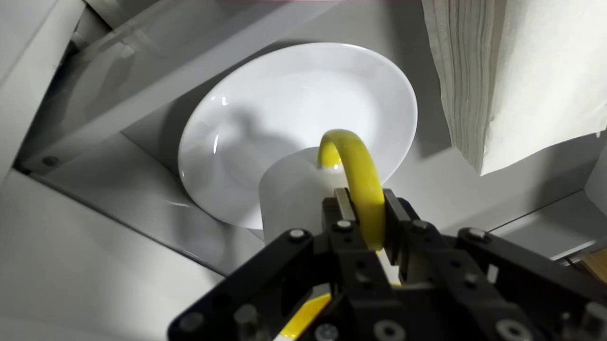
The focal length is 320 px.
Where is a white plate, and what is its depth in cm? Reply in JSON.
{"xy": [315, 88], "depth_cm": 22.9}
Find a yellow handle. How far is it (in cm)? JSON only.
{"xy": [342, 149], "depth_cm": 16.5}
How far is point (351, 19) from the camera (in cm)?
20.2
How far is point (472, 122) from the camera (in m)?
0.257
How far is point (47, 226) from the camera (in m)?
0.115
